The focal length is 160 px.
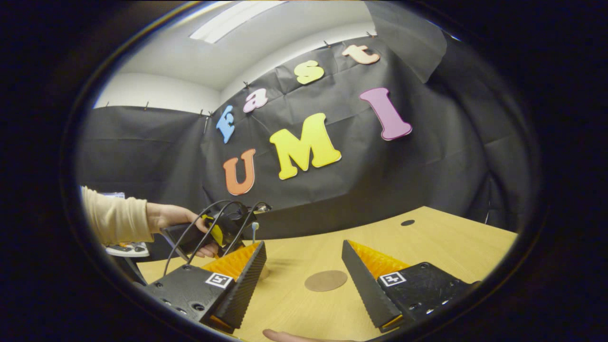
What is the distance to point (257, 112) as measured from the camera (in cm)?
99.6

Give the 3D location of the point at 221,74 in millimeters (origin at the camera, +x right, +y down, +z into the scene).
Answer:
(-1473, -1999, 1762)

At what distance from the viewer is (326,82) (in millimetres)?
766

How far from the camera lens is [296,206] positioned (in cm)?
74.7

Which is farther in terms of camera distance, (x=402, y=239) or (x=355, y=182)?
(x=355, y=182)

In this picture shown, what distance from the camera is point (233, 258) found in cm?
9.5

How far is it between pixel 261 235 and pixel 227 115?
1.202 meters

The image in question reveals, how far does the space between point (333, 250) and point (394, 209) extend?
33.2 centimetres

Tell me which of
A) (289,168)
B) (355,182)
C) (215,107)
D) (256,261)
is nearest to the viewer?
(256,261)

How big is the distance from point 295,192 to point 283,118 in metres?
0.512

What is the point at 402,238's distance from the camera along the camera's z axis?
0.336m

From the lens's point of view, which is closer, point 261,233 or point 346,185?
point 346,185

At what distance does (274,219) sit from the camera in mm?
792

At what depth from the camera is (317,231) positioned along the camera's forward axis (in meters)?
0.701

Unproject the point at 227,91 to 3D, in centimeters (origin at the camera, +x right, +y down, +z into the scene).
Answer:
(-133.4, -163.2, 196.5)

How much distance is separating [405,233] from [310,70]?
1171 millimetres

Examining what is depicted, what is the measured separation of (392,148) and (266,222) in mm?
769

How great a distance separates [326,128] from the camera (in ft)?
2.392

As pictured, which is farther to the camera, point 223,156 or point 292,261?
point 223,156

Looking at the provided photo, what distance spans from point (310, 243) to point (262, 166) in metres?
0.590

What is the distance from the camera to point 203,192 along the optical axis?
3.658 feet

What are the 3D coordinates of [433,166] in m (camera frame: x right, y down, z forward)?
(0.527, -0.044, 0.460)

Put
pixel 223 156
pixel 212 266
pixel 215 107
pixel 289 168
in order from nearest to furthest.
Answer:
pixel 212 266 < pixel 289 168 < pixel 223 156 < pixel 215 107
